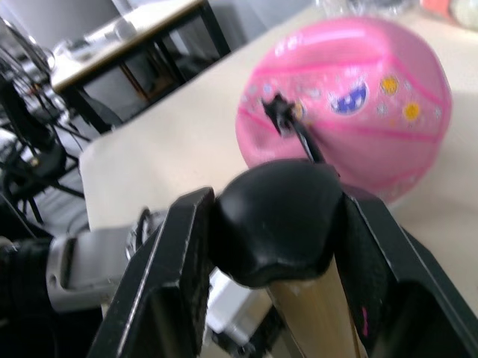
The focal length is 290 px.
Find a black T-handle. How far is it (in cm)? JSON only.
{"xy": [277, 219], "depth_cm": 7.3}
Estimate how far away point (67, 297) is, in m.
0.217
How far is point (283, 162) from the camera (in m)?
0.092
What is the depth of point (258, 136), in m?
0.222
